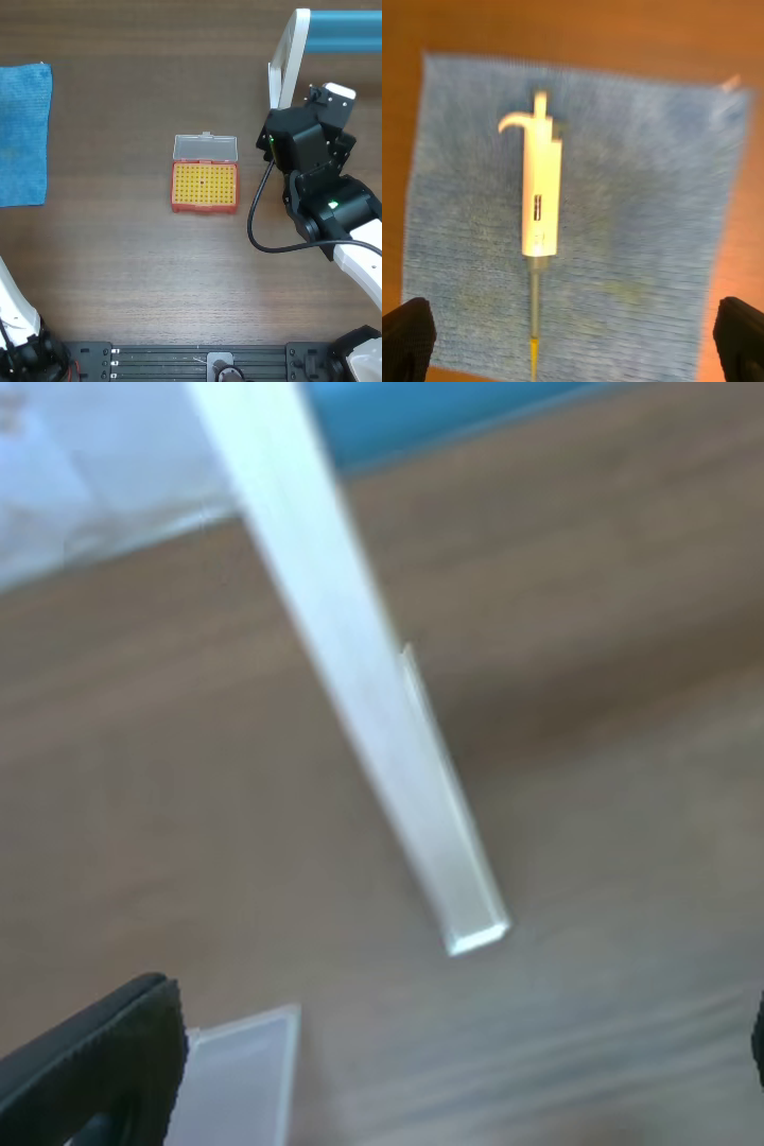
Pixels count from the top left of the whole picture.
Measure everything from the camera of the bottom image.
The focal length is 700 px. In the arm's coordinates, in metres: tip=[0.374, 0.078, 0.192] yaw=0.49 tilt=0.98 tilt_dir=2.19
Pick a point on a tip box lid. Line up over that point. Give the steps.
Tip box lid: at (243, 1066)
Going straight down, the gripper lands at: (558, 1079)
Gap right in the picture ≈ -0.140 m
Gap up in the picture ≈ 0.002 m
Picture right, in the arm's axes = (cos(yaw), sin(yaw)) = (cos(0.49), sin(0.49)) = (0.882, 0.471)
Picture up, in the arm's axes = (-sin(yaw), cos(yaw)) = (-0.471, 0.882)
Move = gap right * picture right + gap up * picture up = -0.140 * (0.882, 0.471) + 0.002 * (-0.471, 0.882) = (-0.124, -0.064) m
New position = tip + move = (0.374, 0.078) + (-0.124, -0.064) = (0.250, 0.014) m
Length of the move = sqrt((-0.124)^2 + (-0.064)^2) = 0.140 m
Lined up before the move (within 0.02 m)? 0.140 >= 0.02, so no
